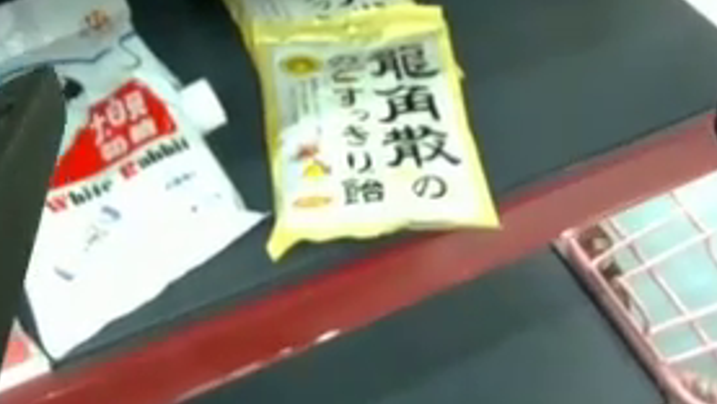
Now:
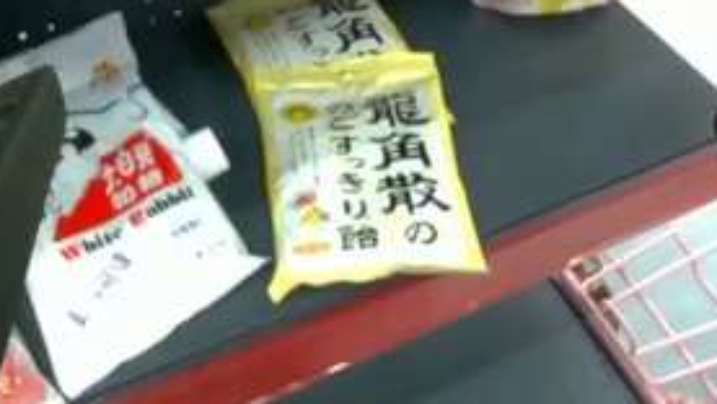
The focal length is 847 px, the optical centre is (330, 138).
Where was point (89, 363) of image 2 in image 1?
[75, 322]
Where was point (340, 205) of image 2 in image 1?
[343, 158]
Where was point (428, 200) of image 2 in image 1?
[437, 154]
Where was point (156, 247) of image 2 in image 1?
[148, 199]
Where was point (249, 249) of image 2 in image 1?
[247, 204]
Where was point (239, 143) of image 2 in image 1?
[237, 96]
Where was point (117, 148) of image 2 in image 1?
[108, 98]
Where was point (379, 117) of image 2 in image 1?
[385, 70]
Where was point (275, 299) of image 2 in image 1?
[274, 256]
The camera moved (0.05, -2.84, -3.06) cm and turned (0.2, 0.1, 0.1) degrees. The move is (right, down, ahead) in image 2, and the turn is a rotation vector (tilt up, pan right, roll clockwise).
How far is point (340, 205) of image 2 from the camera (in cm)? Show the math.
Same point in image 1: (343, 158)
Lens distortion: small
With the camera's turn undone = (343, 158) rotated by (-0.2, -0.1, -0.1) degrees = (342, 161)
Parallax in y = 161 - 205 = -44 px
Pixels from centre = 161 - 138 = 23 px
Depth = (focal length · move down - pixels from centre · move ahead) / parallax = (847 · (-2.84) - 23 · (-3.06)) / (-44) = (-2405.48 - (-70.38)) / (-44) = -2335.1 / (-44) = 53.1 cm
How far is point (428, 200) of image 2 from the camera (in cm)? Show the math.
Same point in image 1: (437, 154)
Lens distortion: small
With the camera's turn undone = (437, 154) rotated by (-0.2, -0.1, -0.1) degrees = (436, 157)
Parallax in y = 157 - 200 = -43 px
Pixels from centre = 157 - 138 = 19 px
Depth = (focal length · move down - pixels from centre · move ahead) / parallax = (847 · (-2.84) - 19 · (-3.06)) / (-43) = (-2405.48 - (-58.14)) / (-43) = -2347.34 / (-43) = 54.6 cm
